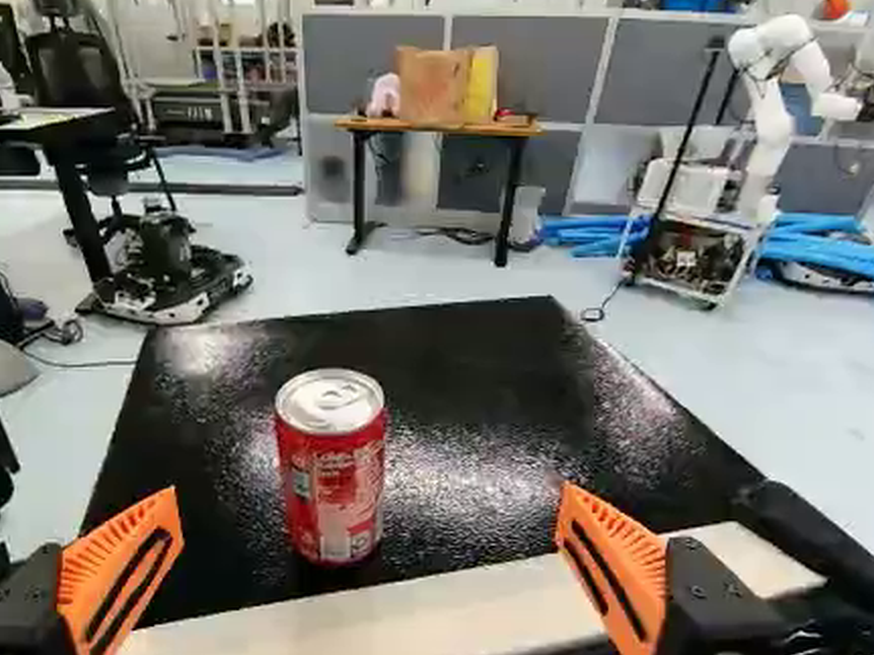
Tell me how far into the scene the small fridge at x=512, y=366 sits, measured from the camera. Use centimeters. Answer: 46.0 centimeters or so.
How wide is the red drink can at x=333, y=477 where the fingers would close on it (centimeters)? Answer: My estimate is 5.4 centimeters.
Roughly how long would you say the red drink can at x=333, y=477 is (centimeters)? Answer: I'd guess 11.2 centimeters.
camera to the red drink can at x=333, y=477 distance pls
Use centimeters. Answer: 23.8 centimeters from the camera.
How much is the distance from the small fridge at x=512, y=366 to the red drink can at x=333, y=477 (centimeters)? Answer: About 27.9 centimeters.
